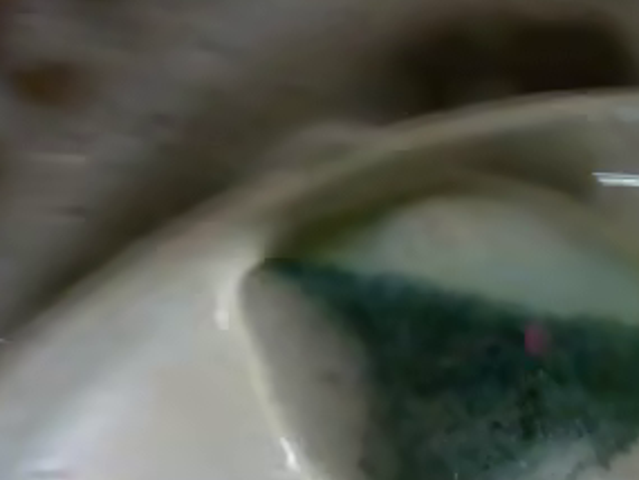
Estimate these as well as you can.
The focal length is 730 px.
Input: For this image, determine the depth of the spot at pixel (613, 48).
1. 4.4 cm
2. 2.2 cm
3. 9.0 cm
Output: 3. 9.0 cm
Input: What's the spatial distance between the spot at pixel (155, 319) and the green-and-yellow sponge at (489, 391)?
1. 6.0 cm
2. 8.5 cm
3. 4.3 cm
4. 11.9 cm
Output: 3. 4.3 cm
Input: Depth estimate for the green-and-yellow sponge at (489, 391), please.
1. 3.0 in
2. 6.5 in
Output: 1. 3.0 in
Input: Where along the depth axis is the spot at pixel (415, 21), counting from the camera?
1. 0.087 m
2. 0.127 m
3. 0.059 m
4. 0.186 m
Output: 1. 0.087 m
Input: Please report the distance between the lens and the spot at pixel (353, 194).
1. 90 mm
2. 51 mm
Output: 1. 90 mm
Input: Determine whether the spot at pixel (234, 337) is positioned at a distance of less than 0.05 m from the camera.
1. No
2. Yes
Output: 1. No
